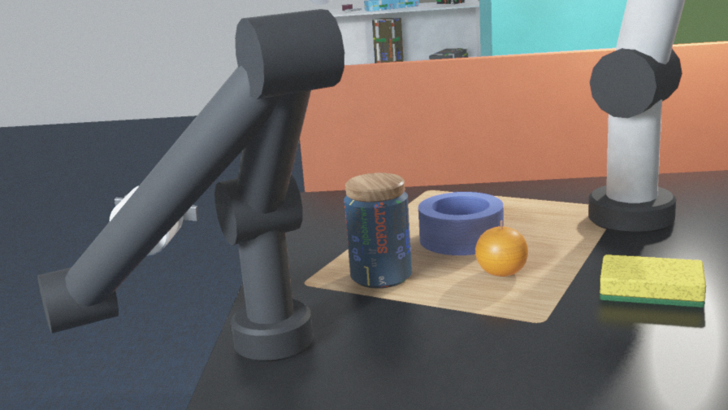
### quick q: the jar near (378, 230) farther from cam than the spot at (686, 67)?
no

### distance camera the spot at (475, 185)
Answer in inches. Round it. Don't use digits.
fifty-two inches

### Depth to the sponge near (653, 281), please. Answer in inches. Round it. Don't use digits.
thirty-four inches

### Which of these is closer to the viewer: the spot at (621, 71) or the spot at (265, 303)?
the spot at (265, 303)

### Does the spot at (58, 338) fall at a range of less than 46 inches from the camera?
no

### How far back from the spot at (630, 137) is the spot at (94, 404) along the optical axis (inches)? Round it. Don't use digits.
forty-six inches

### Can you measure the jar near (378, 230) to the spot at (94, 404) (inches)? Round it. Don't use digits.
sixty-two inches

